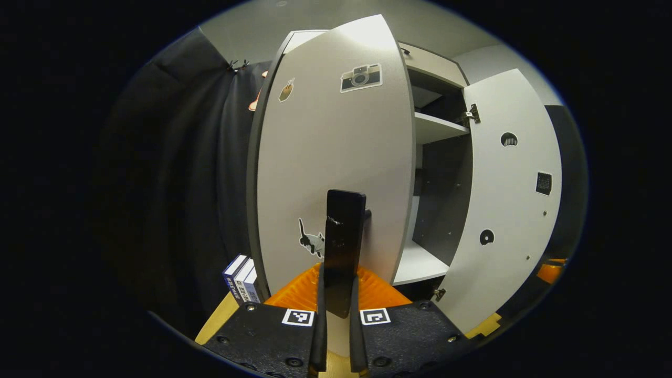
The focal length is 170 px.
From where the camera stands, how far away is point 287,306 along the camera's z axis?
3.09 inches

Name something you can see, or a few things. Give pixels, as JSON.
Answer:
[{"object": "shoe cabinet", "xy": [435, 128]}]

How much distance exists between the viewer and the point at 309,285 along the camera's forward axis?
10.8 cm

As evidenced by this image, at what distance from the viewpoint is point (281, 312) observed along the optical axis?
6.5cm

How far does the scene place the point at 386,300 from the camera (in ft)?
0.272

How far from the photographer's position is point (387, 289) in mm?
96

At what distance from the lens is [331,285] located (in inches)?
4.83

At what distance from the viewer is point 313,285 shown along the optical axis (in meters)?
0.109
